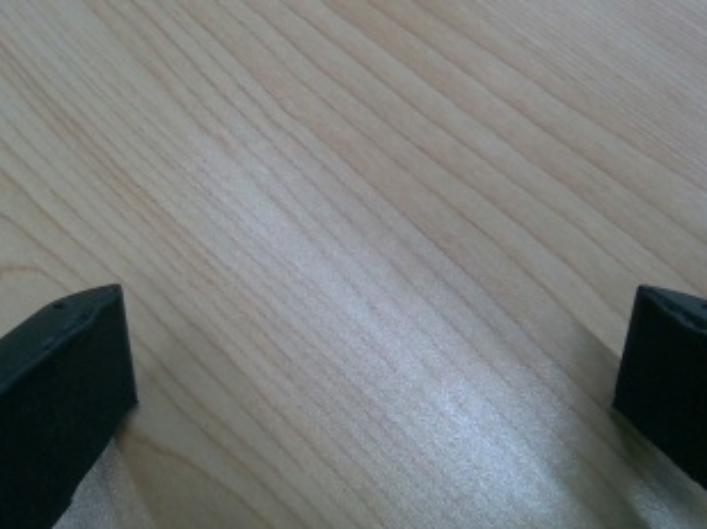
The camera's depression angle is 62°.
